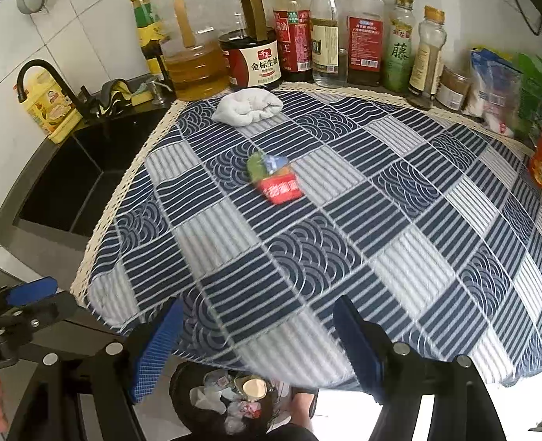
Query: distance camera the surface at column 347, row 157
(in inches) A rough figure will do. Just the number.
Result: 11
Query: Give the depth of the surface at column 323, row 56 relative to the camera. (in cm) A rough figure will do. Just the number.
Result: 34
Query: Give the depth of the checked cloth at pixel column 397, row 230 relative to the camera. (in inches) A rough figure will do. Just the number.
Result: 9
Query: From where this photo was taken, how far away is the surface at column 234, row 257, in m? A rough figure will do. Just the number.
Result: 0.24
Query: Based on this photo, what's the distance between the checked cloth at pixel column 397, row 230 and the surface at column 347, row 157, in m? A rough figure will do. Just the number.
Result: 0.11
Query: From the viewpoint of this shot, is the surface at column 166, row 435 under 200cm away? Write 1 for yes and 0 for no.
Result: 1
